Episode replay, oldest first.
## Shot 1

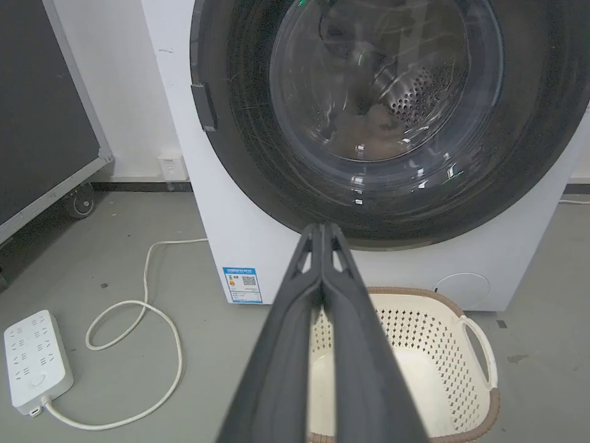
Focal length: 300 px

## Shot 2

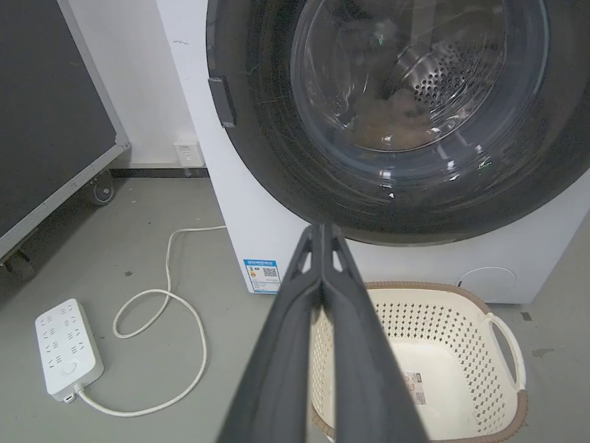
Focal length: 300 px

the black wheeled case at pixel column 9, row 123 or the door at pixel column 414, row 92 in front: door
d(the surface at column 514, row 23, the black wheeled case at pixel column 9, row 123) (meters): 1.07
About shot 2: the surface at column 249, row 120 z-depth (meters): 0.41
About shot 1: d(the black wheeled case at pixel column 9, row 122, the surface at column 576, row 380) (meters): 1.43
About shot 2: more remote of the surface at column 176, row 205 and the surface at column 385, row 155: surface at column 176, row 205
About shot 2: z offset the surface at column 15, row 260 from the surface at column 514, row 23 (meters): 0.55
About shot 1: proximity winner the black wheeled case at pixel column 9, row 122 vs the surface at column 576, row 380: surface at column 576, row 380
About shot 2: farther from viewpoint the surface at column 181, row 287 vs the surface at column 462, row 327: surface at column 181, row 287
